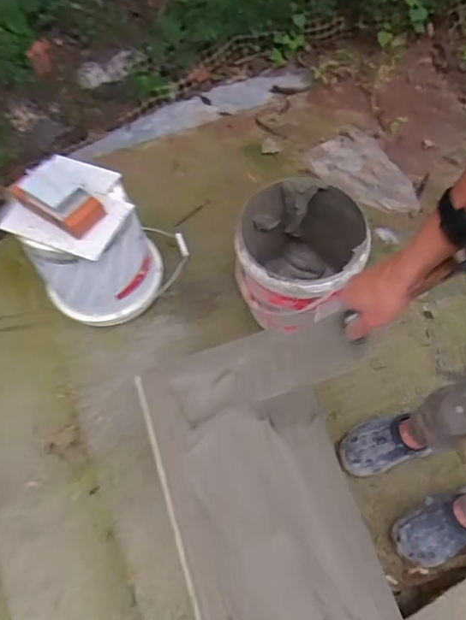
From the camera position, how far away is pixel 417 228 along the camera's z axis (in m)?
1.496

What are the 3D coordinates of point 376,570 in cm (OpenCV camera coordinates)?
(24.0, 42.9, 80.5)

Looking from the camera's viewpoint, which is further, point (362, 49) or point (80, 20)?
point (80, 20)

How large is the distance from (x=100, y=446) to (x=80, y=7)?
6.232ft

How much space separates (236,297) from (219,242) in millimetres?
219

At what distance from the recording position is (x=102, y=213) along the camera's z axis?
1.162 metres

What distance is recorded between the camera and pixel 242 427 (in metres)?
0.907

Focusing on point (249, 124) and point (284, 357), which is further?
point (249, 124)

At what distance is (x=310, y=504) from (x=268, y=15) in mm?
1777

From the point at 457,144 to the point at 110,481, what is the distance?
1.560m

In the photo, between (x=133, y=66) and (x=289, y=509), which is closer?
(x=289, y=509)

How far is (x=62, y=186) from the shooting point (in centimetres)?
112.4

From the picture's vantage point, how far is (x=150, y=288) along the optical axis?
1395 mm

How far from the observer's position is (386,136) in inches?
66.35

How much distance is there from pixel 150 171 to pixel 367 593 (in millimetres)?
1352

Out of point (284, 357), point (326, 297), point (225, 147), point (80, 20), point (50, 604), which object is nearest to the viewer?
point (284, 357)

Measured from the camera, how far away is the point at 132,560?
118.4 centimetres

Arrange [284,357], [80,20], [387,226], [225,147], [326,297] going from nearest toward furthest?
[284,357]
[326,297]
[387,226]
[225,147]
[80,20]

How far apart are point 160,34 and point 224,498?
1.741m

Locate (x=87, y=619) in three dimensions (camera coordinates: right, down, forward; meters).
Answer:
(-0.339, 0.742, 1.267)

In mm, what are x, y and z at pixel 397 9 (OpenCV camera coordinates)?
(628, -1151, 1766)

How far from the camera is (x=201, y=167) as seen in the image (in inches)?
65.78

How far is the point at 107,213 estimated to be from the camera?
118.1cm
